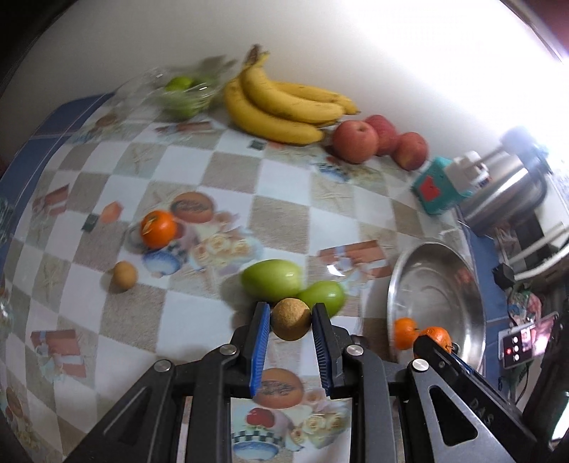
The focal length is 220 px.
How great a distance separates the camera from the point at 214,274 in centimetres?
20.1

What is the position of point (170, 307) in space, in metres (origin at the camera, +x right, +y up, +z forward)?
(-0.109, -0.052, 0.175)

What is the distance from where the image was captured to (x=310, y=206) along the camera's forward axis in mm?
260

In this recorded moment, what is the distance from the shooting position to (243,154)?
26.7 centimetres

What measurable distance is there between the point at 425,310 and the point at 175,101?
47.1 cm

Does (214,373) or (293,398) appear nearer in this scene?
(214,373)

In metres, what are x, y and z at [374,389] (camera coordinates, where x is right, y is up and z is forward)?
(0.026, -0.042, 0.054)

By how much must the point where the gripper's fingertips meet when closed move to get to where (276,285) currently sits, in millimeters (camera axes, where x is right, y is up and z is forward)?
(-9, 6, 49)

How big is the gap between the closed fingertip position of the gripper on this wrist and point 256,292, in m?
0.06

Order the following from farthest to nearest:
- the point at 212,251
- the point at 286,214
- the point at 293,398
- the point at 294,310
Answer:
1. the point at 286,214
2. the point at 212,251
3. the point at 293,398
4. the point at 294,310

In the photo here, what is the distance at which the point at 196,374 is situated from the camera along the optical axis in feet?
0.21

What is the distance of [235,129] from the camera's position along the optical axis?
29.3 cm

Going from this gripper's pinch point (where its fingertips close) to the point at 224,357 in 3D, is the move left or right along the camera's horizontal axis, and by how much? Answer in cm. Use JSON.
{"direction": "left", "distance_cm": 2.3}

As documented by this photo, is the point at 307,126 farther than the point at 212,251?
Yes

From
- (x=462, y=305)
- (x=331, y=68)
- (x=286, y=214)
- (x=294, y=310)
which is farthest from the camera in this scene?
(x=331, y=68)

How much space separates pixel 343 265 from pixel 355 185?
5.25 inches

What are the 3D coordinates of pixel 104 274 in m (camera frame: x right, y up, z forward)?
(-0.188, -0.024, 0.165)

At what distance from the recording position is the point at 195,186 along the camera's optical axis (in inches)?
9.09

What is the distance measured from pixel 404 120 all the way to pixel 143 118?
512 millimetres

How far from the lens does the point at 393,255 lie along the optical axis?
0.27 m

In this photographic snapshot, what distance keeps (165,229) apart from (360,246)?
0.713ft

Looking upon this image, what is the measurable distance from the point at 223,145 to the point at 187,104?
0.327 feet

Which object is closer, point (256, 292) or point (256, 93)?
point (256, 292)

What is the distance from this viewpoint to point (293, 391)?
173mm

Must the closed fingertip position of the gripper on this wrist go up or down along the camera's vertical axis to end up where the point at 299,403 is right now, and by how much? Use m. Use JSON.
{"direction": "down", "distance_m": 0.108}

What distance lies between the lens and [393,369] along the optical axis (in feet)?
0.22

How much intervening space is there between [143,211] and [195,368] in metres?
0.20
